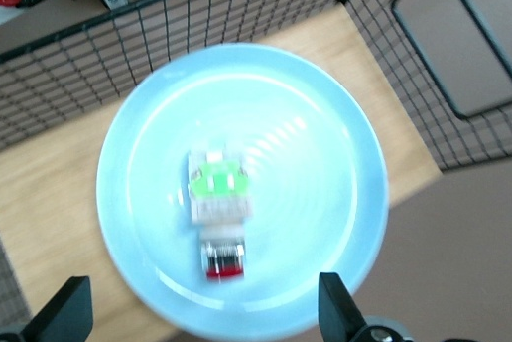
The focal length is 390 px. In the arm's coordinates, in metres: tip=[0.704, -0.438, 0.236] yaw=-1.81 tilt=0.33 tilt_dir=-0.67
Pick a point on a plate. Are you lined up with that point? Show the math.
Plate: pixel (304, 135)
Where the gripper would land: (197, 262)
Offset right in the picture: about 0.074 m
Offset up in the picture: about 0.084 m
Picture right, in the arm's axes = (cos(yaw), sin(yaw)) = (cos(-1.81), sin(-1.81)) = (-0.237, -0.972)
Picture up, in the arm's axes = (-sin(yaw), cos(yaw)) = (0.972, -0.237)
Move = offset right * picture right + offset up * picture up = 0.074 * (-0.237, -0.972) + 0.084 * (0.972, -0.237) = (0.064, -0.092) m
Goal = tip + move = (0.704, -0.438) + (0.064, -0.092) = (0.768, -0.530) m
Distance to move = sqrt(0.064^2 + (-0.092)^2) = 0.112 m
Lined up (within 0.02 m)? 0.112 >= 0.02, so no
